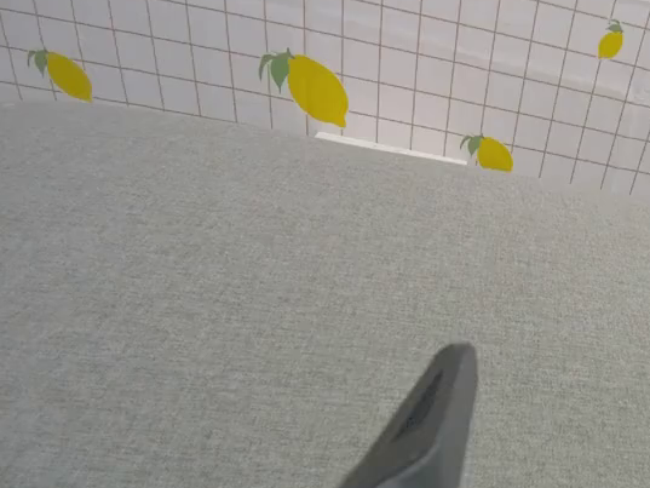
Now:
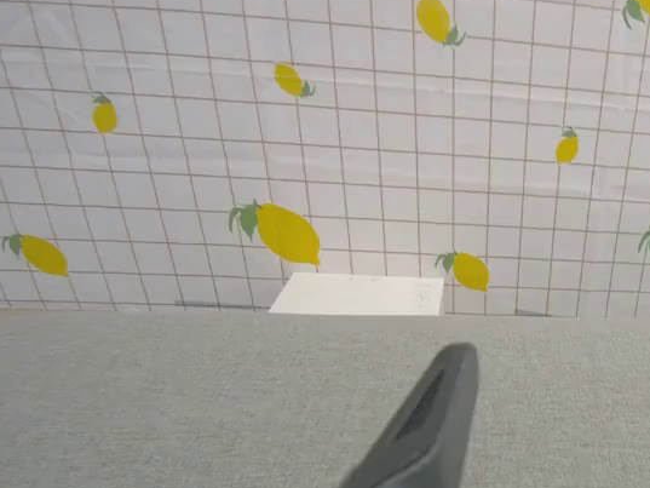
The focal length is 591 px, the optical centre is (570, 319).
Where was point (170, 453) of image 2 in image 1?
[230, 225]
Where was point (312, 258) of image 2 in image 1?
[339, 119]
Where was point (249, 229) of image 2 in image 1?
[279, 79]
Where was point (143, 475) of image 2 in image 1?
[206, 237]
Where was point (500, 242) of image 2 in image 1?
[528, 132]
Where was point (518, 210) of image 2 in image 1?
[551, 101]
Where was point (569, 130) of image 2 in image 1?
[616, 24]
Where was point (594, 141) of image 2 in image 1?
[639, 40]
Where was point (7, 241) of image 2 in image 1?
[33, 56]
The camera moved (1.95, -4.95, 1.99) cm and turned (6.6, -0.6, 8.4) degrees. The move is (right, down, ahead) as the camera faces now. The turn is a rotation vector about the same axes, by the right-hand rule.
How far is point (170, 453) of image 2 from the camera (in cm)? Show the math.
In image 1: (230, 225)
Lens distortion: too large to triangulate
Depth ≈ 26.2 cm
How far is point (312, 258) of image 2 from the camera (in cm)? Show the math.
In image 1: (339, 119)
Lens distortion: small
Without the rotation = (339, 119) rotated by (-6.6, 0.6, -8.4) degrees = (331, 227)
Parallax in y = 227 - 258 = -31 px
Pixels from centre = 227 - 319 = -92 px
Depth = (focal length × move down - pixels from centre × move ahead) / parallax = (591 × (-4.95) - (-92) × 1.99) / (-31) = (-2925.45 - (-183.08)) / (-31) = -2742.37 / (-31) = 88.5 cm
